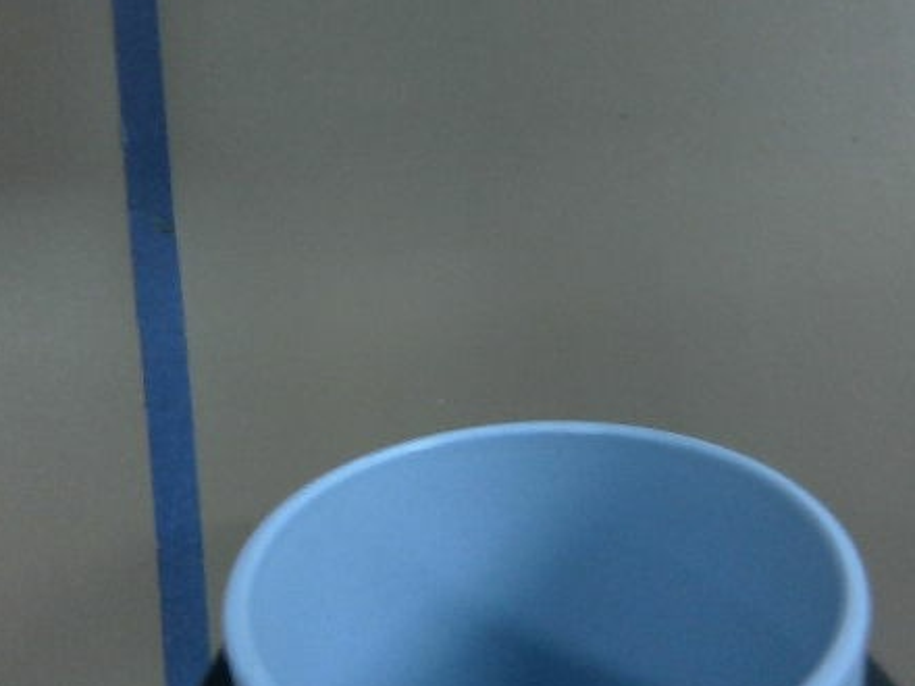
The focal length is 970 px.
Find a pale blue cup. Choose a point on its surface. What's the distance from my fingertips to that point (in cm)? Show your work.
Where the fingertips would meet: pixel (529, 650), depth: about 16.0 cm
Pale blue cup: pixel (547, 610), depth: about 14.6 cm
Ahead = object depth - fingertip depth = 14.6 - 16.0 = -1.4 cm
Right of the fingertips: about 0.2 cm
Down from the fingertips: about -1.1 cm
Total distance = sqrt(ahead^2 + right^2 + down^2) = sqrt((-1.4)^2 + 0.2^2 + (-1.1)^2) = 1.8 cm
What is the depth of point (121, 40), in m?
0.22
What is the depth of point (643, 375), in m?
0.22
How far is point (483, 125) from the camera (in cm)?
22.1
